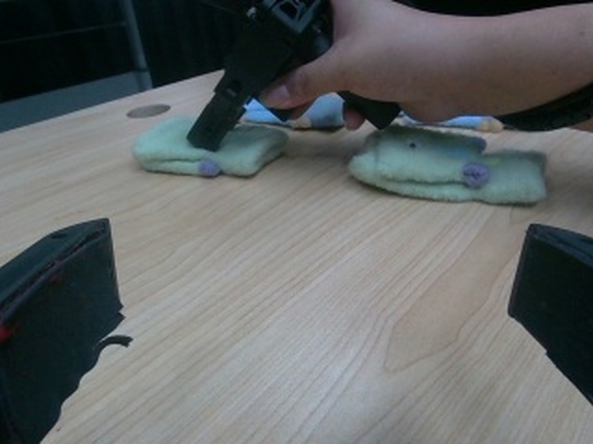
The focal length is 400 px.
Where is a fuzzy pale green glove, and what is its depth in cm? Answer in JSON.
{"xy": [425, 163], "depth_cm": 24.9}
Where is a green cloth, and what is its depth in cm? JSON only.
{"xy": [165, 152], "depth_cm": 30.5}
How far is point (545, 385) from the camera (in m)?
0.14
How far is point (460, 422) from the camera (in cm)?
13.3
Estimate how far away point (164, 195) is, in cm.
28.5
